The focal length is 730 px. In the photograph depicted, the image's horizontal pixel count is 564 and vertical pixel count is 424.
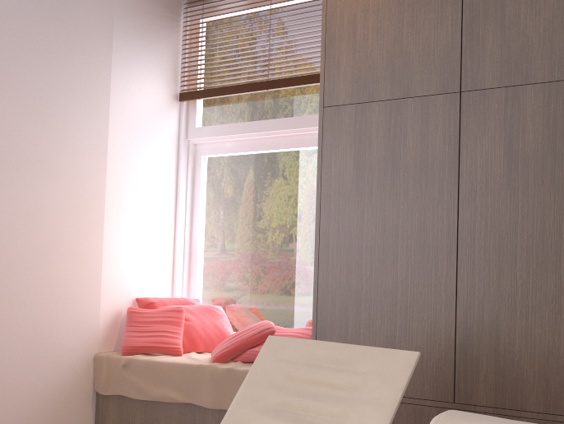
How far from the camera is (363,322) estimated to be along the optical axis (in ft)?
10.7

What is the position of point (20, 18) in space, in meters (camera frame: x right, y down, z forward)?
(-1.37, -1.01, 3.95)

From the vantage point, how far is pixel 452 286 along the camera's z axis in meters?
3.04

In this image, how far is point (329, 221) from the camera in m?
3.41

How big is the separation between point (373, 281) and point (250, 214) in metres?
1.47

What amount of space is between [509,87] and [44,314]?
2.63 m

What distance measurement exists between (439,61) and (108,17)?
2.08 meters

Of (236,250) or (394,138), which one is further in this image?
(236,250)

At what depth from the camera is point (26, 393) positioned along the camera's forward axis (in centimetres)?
386

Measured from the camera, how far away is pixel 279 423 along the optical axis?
7.96ft

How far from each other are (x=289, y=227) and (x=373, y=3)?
149cm

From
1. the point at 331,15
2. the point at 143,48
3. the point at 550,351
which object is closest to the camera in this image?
the point at 550,351

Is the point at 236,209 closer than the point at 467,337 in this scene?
No

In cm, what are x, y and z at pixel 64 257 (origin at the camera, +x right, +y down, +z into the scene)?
(-119, 25, 404)

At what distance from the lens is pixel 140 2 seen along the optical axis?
4.52 m

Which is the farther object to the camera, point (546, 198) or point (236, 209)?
point (236, 209)

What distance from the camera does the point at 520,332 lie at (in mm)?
2868

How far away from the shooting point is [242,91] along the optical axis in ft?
14.7

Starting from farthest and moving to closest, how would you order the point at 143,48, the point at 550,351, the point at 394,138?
the point at 143,48
the point at 394,138
the point at 550,351

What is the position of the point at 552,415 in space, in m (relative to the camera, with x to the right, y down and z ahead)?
(1.06, 0.79, 2.77)

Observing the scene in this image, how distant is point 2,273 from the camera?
3804mm

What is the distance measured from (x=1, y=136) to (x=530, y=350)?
9.16ft

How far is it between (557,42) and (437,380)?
1.47 metres
